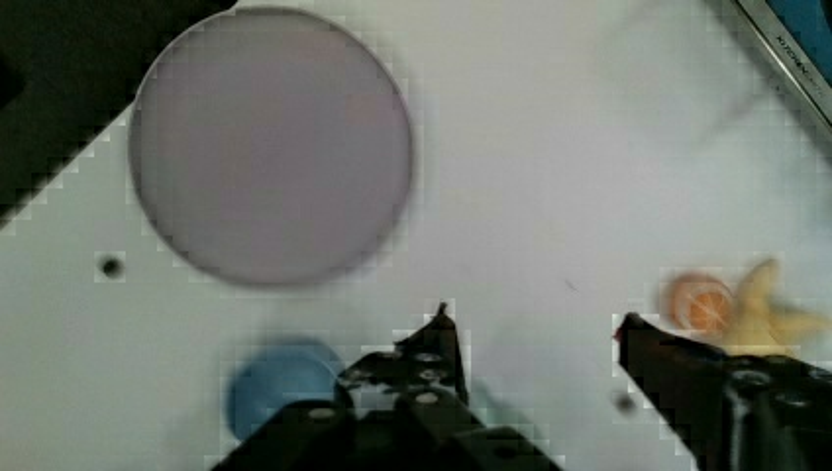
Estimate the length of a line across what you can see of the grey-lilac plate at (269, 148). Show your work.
Actual size ~ 23.8 cm
Edges: (128, 147), (411, 147)
Size in pixels = 411 - 128 = 283 px
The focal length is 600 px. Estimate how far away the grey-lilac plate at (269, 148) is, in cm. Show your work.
Depth = focal length * actual size / size in pixels = 600 * 23.8 / 283 = 50.5 cm
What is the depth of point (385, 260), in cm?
53.2
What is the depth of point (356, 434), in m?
0.106
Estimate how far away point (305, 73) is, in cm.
51.3
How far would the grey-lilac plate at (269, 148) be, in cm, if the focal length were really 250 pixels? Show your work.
Depth = focal length * actual size / size in pixels = 250 * 23.8 / 283 = 21.0 cm
